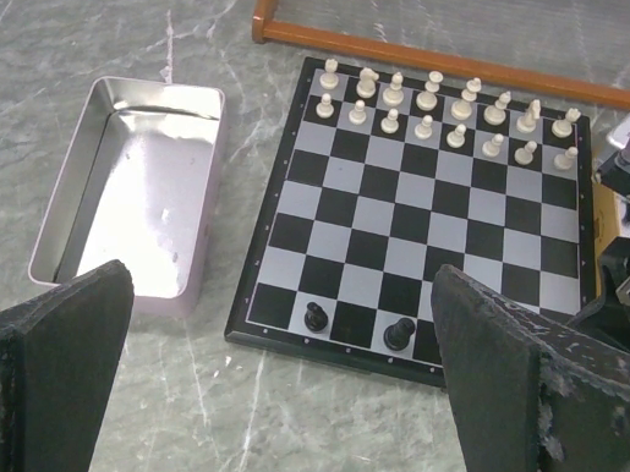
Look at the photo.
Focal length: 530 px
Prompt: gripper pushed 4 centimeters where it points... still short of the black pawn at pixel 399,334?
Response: Yes

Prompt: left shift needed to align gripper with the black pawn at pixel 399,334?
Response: No

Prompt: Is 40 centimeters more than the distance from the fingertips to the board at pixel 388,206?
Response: Yes

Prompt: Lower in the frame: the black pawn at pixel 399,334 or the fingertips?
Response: The black pawn at pixel 399,334

